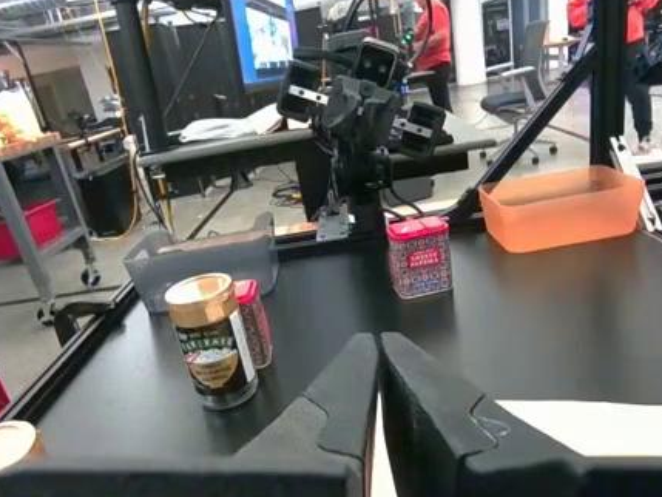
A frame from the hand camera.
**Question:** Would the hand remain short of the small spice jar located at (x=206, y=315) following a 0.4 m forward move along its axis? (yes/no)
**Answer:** no

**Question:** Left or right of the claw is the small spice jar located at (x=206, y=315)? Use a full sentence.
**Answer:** From the hand's current position, the small spice jar located at (x=206, y=315) is to the left.

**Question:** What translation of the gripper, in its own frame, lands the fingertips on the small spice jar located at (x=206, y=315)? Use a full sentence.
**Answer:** In the end effector's own frame, reaching the small spice jar located at (x=206, y=315) takes a move of 0.116 m to the left, 0.126 m down and 0.281 m forward.

